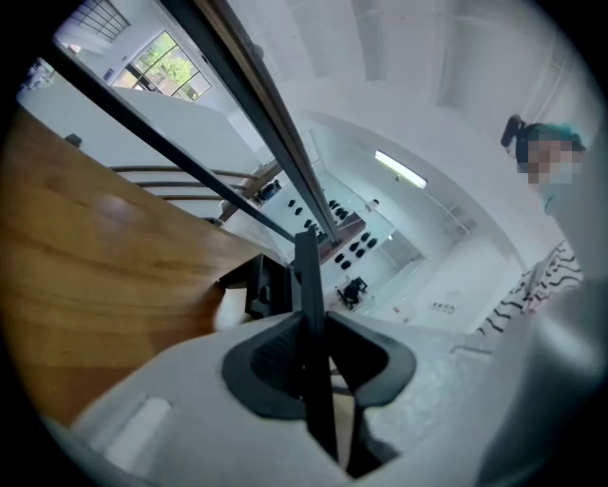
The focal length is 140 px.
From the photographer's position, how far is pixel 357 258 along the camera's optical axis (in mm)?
3043

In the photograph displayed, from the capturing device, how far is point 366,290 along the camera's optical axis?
5.816m

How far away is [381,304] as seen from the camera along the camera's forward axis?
2653mm

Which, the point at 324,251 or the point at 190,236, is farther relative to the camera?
the point at 324,251

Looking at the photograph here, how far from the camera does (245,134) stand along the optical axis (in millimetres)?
2708

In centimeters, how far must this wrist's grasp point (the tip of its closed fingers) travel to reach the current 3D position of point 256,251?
34.4

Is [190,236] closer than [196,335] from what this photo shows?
No

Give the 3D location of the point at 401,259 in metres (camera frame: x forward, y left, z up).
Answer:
(5.187, -3.633, -0.704)

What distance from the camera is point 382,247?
19.212ft

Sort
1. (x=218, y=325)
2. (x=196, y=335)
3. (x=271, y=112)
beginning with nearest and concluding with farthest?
1. (x=196, y=335)
2. (x=218, y=325)
3. (x=271, y=112)

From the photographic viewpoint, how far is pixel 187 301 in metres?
0.128

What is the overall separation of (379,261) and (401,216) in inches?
136.97

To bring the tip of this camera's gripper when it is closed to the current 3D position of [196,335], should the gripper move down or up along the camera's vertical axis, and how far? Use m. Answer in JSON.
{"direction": "down", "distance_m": 0.045}

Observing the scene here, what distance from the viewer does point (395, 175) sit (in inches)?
120.29

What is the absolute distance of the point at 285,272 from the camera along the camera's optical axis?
0.614 feet

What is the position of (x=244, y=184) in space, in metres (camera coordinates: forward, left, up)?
(1.815, 0.924, 0.805)

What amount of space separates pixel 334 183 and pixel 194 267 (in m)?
3.963

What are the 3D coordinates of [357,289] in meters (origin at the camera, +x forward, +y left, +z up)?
(5.588, -1.927, -1.979)

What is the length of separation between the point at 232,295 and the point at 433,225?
12.522 ft

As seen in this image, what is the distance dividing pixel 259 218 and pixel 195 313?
1.286 feet

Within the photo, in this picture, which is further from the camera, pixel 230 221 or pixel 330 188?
pixel 330 188

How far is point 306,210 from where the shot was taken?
12.155 feet

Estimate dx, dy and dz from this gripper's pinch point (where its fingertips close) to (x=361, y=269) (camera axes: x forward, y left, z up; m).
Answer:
(5.985, -2.234, -1.188)

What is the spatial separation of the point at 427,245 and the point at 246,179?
3.653m

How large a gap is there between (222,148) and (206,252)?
1.765 meters

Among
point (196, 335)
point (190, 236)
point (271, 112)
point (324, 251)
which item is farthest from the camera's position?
point (324, 251)

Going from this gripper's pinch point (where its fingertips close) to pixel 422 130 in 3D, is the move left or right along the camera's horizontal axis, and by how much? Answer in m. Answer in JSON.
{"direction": "right", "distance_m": 1.300}
